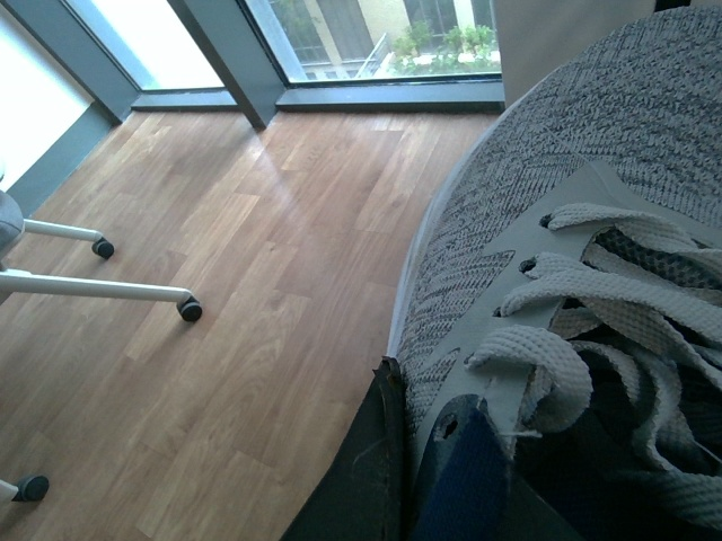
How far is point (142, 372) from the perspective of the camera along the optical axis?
100.2 centimetres

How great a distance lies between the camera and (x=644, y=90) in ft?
0.40

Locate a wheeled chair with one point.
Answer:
(103, 287)

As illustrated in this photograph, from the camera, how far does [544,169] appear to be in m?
0.12

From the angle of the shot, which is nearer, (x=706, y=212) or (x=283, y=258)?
(x=706, y=212)

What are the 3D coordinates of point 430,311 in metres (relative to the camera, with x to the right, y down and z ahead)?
(0.016, 0.008, 0.104)

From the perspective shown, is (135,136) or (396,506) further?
(135,136)

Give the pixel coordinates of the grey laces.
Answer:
(609,306)

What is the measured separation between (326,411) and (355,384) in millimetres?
69

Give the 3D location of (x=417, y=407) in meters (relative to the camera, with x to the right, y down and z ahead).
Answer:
(0.011, 0.024, 0.083)

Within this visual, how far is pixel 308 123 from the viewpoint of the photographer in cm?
136.2

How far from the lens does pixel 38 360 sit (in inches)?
45.61

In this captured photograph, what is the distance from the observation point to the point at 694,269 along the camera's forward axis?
0.09 metres

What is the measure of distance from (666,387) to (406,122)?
1.18 m

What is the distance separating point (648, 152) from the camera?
0.11 m

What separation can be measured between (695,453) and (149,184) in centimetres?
164.0

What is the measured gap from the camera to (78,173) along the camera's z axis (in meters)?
1.76

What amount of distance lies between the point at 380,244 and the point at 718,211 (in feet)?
2.83

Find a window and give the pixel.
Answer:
(372,34)

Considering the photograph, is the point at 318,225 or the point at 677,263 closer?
the point at 677,263
